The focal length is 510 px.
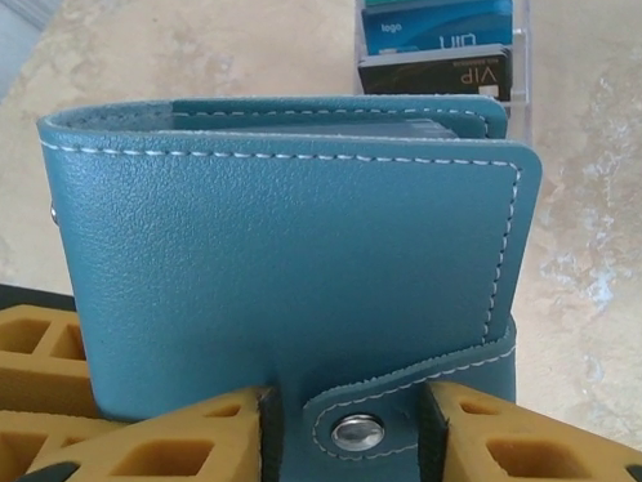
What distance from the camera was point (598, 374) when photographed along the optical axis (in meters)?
0.272

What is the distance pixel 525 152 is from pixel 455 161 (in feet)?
0.036

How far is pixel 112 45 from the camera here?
0.464m

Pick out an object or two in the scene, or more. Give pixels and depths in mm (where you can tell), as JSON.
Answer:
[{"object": "card holder", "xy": [286, 254], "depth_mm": 81}, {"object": "metal stud", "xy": [359, 433], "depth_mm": 95}, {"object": "clear stepped stand", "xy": [521, 48]}]

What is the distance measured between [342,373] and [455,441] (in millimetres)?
27

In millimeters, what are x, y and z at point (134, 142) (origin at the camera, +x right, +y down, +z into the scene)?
(-26, -14, 72)

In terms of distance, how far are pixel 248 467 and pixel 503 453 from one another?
1.40 inches

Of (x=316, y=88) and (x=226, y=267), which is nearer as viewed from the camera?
(x=226, y=267)

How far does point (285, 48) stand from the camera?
15.56 inches

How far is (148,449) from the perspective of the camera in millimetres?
73

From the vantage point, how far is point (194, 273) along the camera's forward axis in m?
0.081

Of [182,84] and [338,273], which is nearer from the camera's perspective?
[338,273]

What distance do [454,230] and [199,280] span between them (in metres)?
0.041

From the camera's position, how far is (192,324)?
0.283 ft

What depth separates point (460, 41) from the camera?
11.52 inches

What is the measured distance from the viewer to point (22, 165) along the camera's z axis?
1.536 ft

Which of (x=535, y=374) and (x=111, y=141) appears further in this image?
(x=535, y=374)

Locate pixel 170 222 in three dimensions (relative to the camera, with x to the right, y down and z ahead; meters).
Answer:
(-0.022, -0.003, 0.077)
